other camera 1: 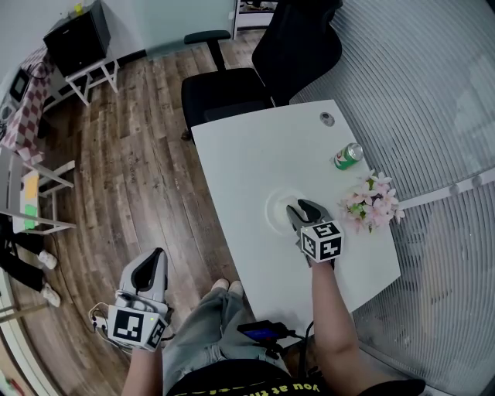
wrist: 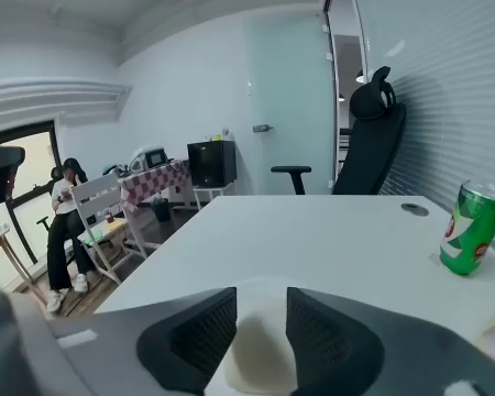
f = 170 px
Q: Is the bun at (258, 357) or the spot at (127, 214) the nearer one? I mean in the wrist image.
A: the bun at (258, 357)
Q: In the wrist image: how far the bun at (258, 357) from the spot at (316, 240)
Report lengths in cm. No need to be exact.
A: roughly 18 cm
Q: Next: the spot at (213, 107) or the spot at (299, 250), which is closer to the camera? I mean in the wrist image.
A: the spot at (299, 250)
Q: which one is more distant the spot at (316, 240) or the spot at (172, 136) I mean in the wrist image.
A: the spot at (172, 136)
